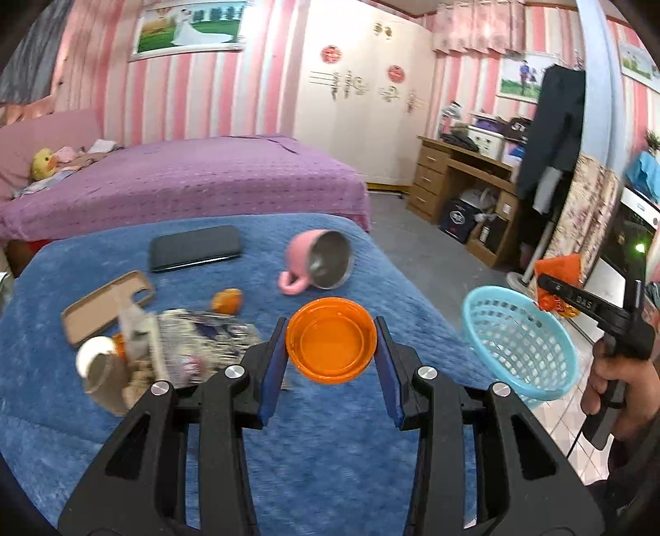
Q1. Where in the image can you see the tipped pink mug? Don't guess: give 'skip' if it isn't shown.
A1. (319, 264)

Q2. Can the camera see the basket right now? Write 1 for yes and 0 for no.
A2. 1

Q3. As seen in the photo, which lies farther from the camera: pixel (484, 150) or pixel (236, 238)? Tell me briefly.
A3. Farther: pixel (484, 150)

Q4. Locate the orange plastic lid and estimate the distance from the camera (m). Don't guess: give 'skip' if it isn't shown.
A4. (331, 339), 0.110 m

